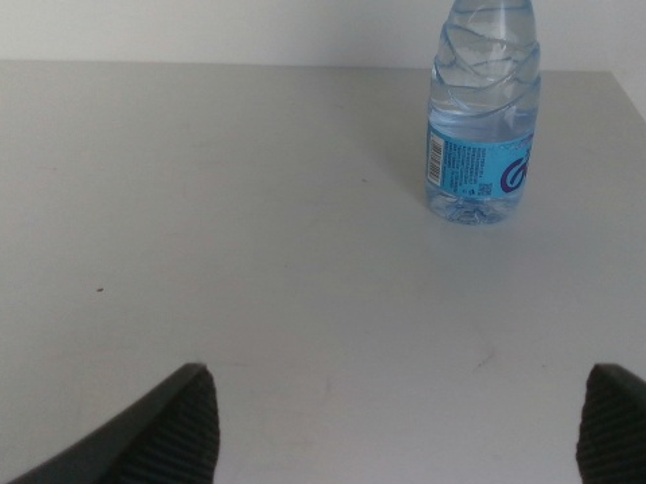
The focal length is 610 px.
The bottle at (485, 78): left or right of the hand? Right.
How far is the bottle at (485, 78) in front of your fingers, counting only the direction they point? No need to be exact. ~10 in.
